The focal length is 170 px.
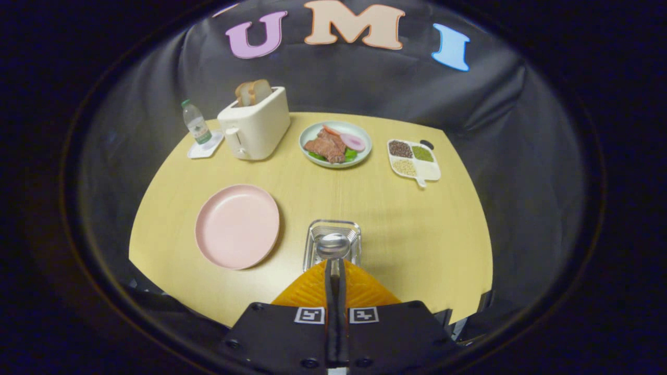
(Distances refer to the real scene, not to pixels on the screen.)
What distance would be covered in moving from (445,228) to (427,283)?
16.1cm

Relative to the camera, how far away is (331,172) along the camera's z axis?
431mm

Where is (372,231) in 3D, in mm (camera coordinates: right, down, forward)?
(75, 89, 343)

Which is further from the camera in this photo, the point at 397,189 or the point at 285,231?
the point at 397,189

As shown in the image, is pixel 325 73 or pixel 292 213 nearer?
pixel 292 213

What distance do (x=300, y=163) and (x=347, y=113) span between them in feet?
1.318

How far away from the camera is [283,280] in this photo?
27.0 centimetres

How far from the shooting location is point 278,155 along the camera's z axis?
45.5 centimetres

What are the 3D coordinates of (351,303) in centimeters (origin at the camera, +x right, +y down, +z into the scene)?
(0.8, 7.0, 7.6)

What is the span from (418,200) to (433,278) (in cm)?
22.4

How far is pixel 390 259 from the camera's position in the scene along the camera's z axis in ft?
1.008

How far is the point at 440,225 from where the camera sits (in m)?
0.358

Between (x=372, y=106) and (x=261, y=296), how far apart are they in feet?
2.613

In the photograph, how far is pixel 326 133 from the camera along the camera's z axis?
0.483 meters

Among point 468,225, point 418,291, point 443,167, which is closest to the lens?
point 418,291

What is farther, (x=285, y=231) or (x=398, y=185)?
(x=398, y=185)

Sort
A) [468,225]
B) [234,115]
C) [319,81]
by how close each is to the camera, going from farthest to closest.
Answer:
[319,81] → [468,225] → [234,115]

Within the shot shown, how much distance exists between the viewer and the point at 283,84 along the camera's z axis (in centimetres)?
53.8

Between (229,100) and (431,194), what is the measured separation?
0.943 m

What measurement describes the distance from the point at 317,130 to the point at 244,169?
262mm

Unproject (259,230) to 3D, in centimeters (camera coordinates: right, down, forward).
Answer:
(-15.9, 8.6, 31.9)

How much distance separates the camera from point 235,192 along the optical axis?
0.356m

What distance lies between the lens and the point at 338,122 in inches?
20.58
